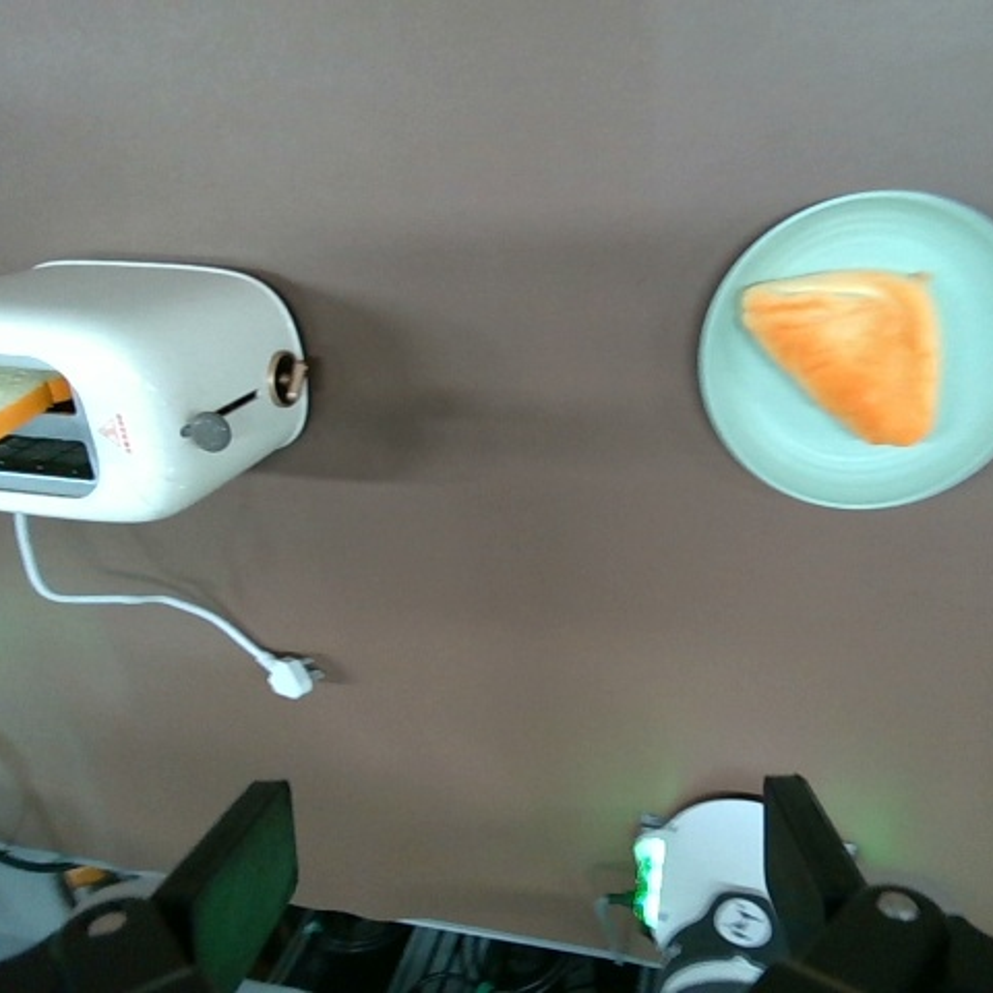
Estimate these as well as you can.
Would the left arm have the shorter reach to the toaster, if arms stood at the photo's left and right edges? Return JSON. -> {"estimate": "yes"}
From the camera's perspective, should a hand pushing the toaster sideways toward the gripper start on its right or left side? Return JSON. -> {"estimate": "left"}
